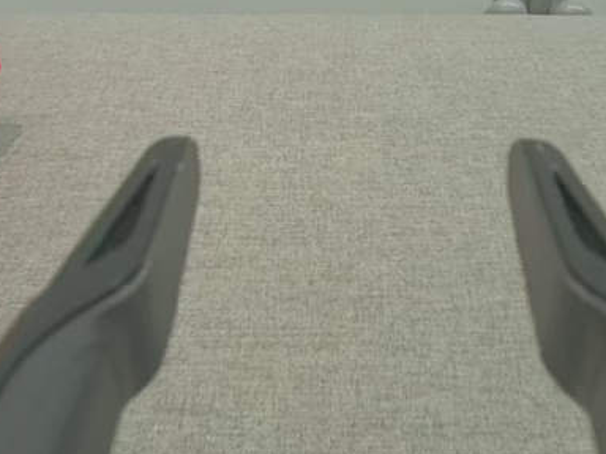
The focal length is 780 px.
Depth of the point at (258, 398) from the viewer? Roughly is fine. 23 centimeters
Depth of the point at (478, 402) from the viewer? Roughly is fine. 23 centimeters
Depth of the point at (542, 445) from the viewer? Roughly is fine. 22 centimeters
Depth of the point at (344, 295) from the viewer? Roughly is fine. 26 centimeters
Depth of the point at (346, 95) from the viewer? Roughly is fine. 35 centimeters
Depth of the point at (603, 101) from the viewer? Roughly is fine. 34 centimeters
